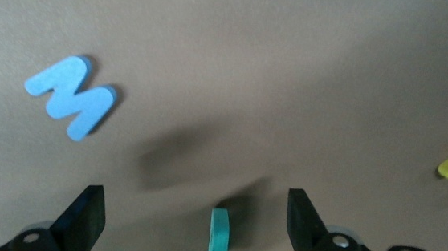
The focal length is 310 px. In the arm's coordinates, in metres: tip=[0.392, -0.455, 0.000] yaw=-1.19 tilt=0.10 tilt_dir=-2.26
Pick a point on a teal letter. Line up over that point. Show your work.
Teal letter: at (218, 240)
Going straight down, the gripper lands at: (196, 195)
Offset right in the image ≈ 0.011 m
Offset up in the image ≈ -0.011 m
Image right, in the arm's axes = (cos(yaw), sin(yaw)) = (cos(-1.19), sin(-1.19)) = (0.372, -0.928)
Image up, in the arm's axes = (-sin(yaw), cos(yaw)) = (0.928, 0.372)
Move = offset right * image right + offset up * image up = 0.011 * (0.372, -0.928) + (-0.011) * (0.928, 0.372) = (-0.006, -0.014) m
New position = tip + move = (0.392, -0.455) + (-0.006, -0.014) = (0.386, -0.469) m
Length of the move = sqrt((-0.006)^2 + (-0.014)^2) = 0.015 m
Lined up to begin with (within 0.02 m)? 0.015 < 0.02, so yes
